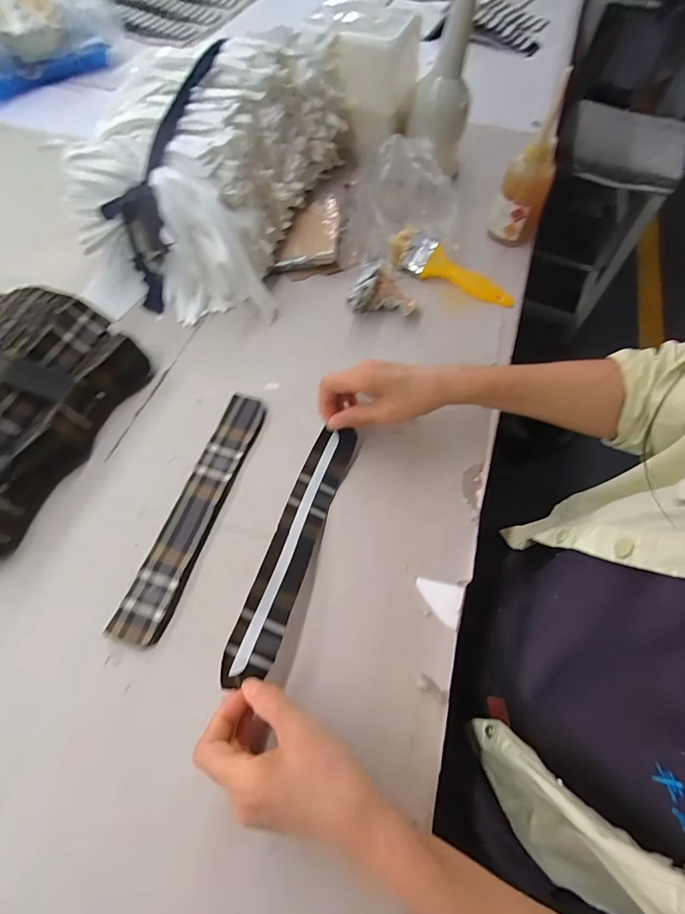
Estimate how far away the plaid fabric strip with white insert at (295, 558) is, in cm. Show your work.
Endpoints: (344, 430), (236, 688)
True span ≈ 25.3 cm
Span in the image = sqrt((344 - 236)^2 + (688 - 430)^2) = 280 px
Focal length ≈ 410 px
Depth = focal length * true span / span in the image = 410 * 25.3 / 280 = 37.0 cm
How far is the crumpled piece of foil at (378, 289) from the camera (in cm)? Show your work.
Endpoints: (347, 304), (416, 305)
True span ≈ 8.6 cm
Span in the image = sqrt((416 - 347)^2 + (305 - 304)^2) = 69 px
Depth = focal length * true span / span in the image = 410 * 8.6 / 69 = 51.1 cm
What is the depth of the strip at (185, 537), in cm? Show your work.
Endpoints: (261, 400), (127, 644)
True span ≈ 27.5 cm
Span in the image = sqrt((261 - 127)^2 + (644 - 400)^2) = 278 px
Depth = focal length * true span / span in the image = 410 * 27.5 / 278 = 40.6 cm
